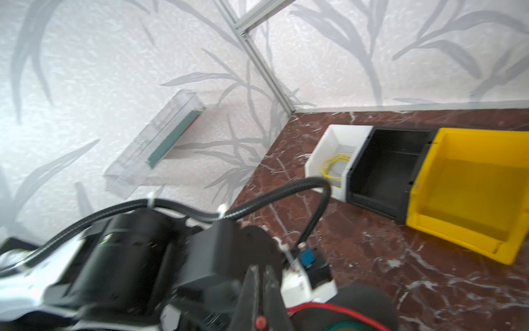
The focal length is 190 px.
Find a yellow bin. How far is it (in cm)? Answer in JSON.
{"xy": [469, 195], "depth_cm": 33.7}
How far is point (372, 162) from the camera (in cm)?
46.7
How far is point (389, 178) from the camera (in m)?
0.439
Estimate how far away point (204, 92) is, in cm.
69.3
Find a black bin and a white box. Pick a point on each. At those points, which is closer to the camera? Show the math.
Black bin: pixel (388, 162), depth ≈ 46.1 cm
White box: pixel (342, 138), depth ≈ 55.2 cm
Compare the depths: 46.1 < 55.2
Closer to the camera: black bin
